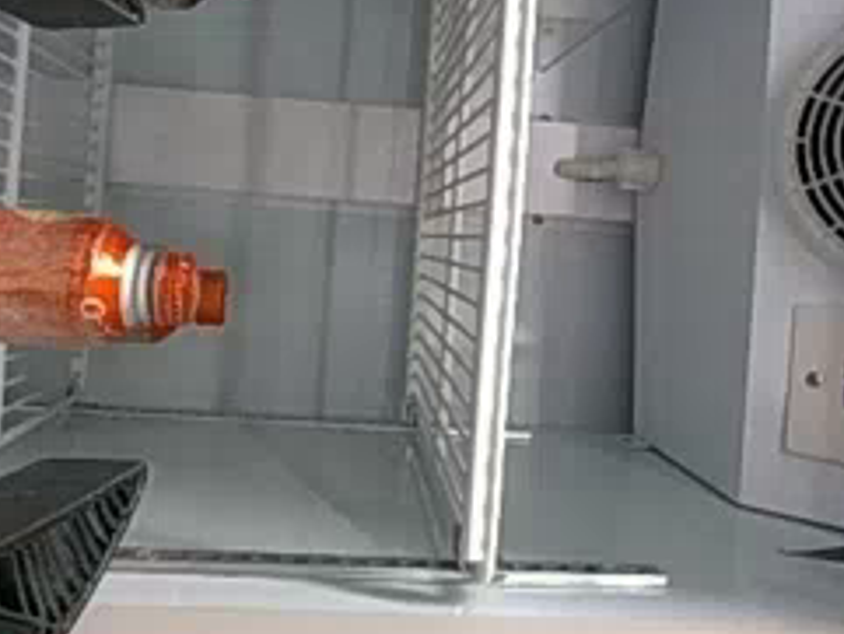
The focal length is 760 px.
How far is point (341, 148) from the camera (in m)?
0.660
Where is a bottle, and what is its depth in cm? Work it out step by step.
Position in the image: (22, 278)
Endpoints: (62, 344), (73, 218)
Apparent size = sqrt((73 - 62)^2 + (344 - 218)^2) = 126 px
Actual size ≈ 6.2 cm
Distance = focal length * actual size / apparent size = 760 * 6.2 / 126 = 37.4 cm
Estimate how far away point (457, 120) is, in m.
0.506
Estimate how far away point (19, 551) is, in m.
0.130
